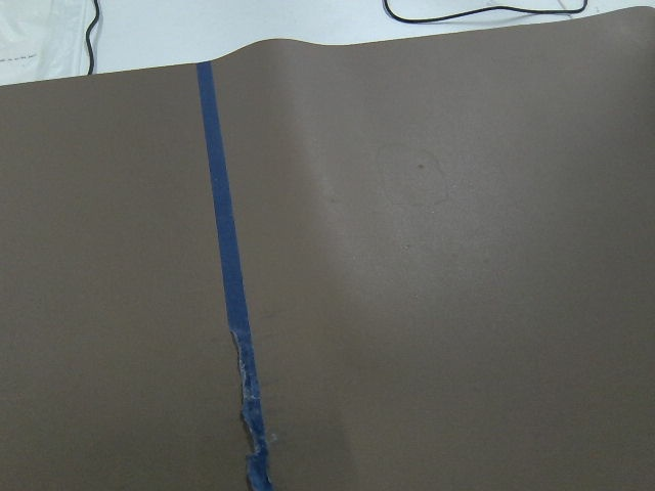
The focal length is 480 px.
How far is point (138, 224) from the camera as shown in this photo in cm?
26.4

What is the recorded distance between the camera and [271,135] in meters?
0.30

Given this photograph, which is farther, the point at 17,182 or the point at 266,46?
the point at 266,46

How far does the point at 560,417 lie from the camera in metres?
0.22

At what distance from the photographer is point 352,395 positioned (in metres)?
0.22

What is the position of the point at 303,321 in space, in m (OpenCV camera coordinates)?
(-0.012, 0.037, 0.239)

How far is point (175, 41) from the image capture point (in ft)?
1.64

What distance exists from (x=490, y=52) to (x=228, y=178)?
0.21 m

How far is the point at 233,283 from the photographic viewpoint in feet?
0.81

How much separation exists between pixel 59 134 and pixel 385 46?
0.745 feet

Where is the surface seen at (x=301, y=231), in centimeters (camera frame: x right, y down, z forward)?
(-1.5, -0.9, 26.5)

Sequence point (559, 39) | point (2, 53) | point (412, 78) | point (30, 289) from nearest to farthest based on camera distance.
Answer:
point (30, 289) → point (412, 78) → point (559, 39) → point (2, 53)

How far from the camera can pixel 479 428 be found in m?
0.22

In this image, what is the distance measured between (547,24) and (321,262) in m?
0.27

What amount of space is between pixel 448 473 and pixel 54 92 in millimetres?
324

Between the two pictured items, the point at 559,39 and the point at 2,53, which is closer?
the point at 559,39

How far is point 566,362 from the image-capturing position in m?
0.23

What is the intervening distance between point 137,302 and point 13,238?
0.08m

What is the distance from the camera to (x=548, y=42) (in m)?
0.35

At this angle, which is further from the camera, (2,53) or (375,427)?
(2,53)

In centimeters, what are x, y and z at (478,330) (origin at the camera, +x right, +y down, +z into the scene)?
(7.6, 4.2, 24.0)

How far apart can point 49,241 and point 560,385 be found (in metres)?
0.27

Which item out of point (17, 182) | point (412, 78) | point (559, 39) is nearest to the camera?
point (17, 182)
